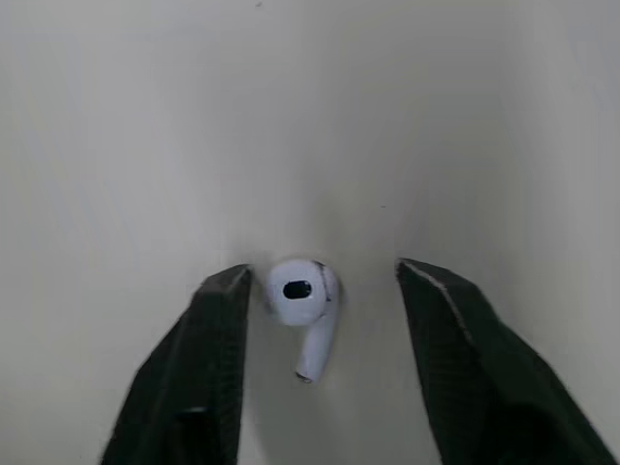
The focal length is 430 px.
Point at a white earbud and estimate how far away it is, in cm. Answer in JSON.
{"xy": [303, 286], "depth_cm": 9.9}
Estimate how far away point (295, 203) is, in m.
0.099
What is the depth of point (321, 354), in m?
0.103
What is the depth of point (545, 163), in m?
0.096
